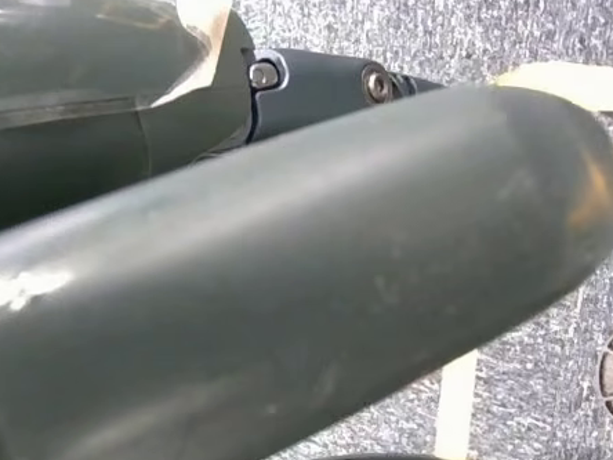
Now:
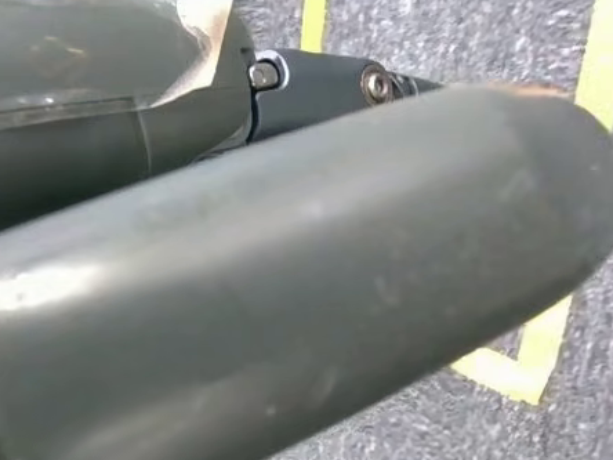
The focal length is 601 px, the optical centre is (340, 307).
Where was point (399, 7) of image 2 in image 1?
out of view
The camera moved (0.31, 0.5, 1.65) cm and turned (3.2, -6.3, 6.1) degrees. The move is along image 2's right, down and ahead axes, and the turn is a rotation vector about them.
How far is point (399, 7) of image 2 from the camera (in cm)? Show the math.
Match in image 1: out of view, so can't triangulate
Depth by eye ~ 59.5 cm
